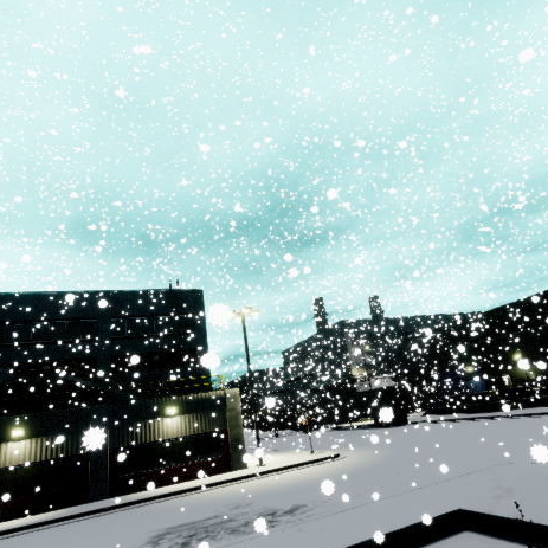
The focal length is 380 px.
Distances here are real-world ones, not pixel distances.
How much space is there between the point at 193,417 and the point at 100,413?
5478 millimetres

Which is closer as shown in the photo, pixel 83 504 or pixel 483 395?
pixel 83 504

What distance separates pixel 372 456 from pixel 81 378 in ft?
73.3

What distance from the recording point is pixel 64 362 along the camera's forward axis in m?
29.9

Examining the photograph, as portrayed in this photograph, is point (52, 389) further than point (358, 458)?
Yes

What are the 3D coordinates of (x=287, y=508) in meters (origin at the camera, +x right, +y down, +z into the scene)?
(0.45, 8.19, 13.32)

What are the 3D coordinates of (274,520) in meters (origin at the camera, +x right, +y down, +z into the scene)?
(0.00, 7.81, 12.11)

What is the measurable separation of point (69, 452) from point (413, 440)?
70.2ft

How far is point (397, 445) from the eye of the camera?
24.8 m

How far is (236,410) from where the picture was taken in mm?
25209

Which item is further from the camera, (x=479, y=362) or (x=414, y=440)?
(x=479, y=362)

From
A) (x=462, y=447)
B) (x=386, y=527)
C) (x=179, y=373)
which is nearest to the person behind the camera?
(x=386, y=527)

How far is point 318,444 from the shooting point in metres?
34.6

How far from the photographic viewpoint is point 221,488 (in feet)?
64.9

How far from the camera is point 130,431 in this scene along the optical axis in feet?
74.7

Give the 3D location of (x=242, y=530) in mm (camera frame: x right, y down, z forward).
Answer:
(-961, 7746, 11524)

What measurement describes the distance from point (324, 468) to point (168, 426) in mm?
9774

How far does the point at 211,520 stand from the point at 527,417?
2548 cm

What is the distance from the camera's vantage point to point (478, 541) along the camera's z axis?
330 inches

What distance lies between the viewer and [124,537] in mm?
13062

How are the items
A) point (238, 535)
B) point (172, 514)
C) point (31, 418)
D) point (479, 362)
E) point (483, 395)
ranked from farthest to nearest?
point (479, 362), point (483, 395), point (31, 418), point (172, 514), point (238, 535)

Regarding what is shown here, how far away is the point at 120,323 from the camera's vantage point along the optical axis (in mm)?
32600

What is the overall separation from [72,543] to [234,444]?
11909 mm
